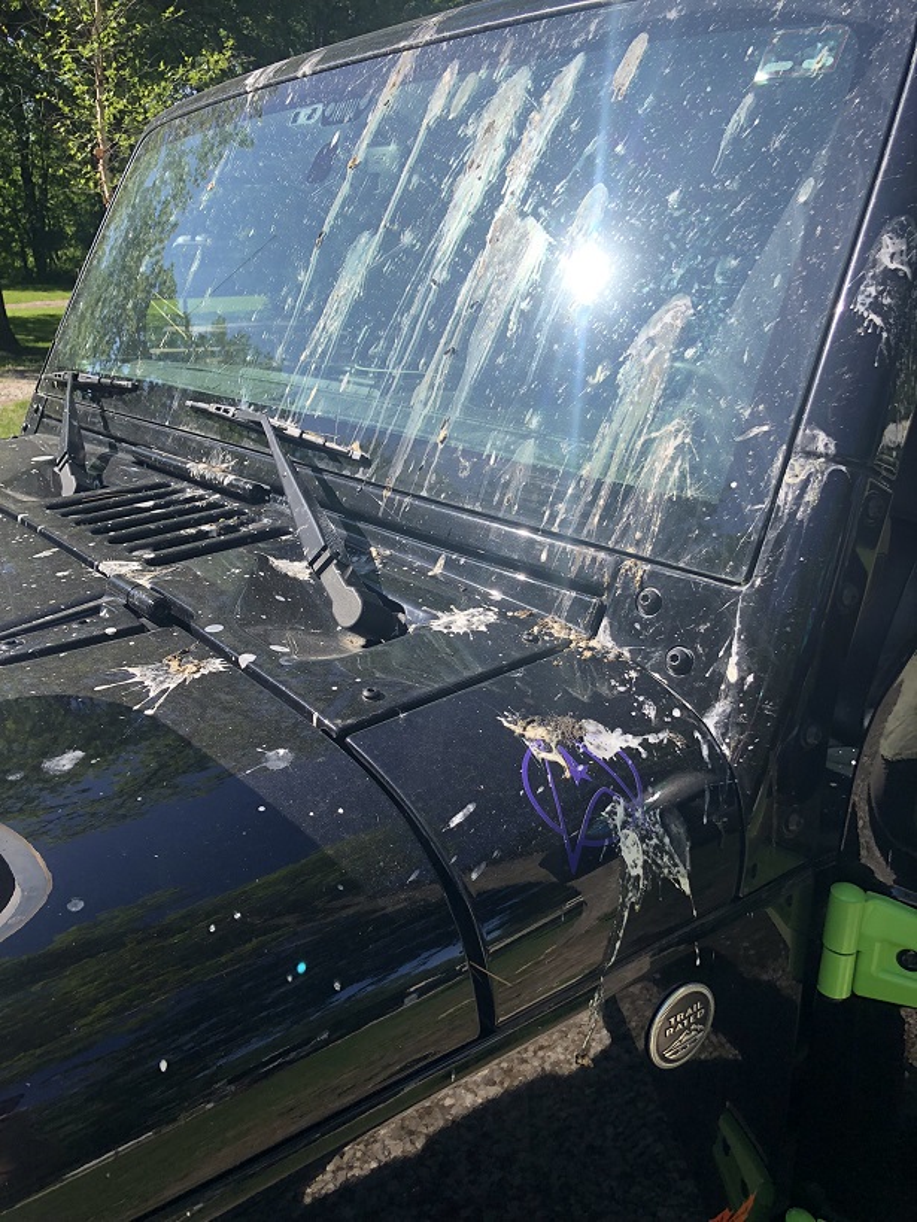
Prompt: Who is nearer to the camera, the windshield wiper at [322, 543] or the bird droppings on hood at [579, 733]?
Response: It's the bird droppings on hood.

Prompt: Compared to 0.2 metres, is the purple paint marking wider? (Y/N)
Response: N.

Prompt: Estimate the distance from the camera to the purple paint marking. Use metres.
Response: Around 1.14 metres.

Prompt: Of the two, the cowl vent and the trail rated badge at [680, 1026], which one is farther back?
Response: I think the cowl vent.

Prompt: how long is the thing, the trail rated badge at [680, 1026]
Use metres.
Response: I'd put the trail rated badge at [680, 1026] at 0.07 metres.

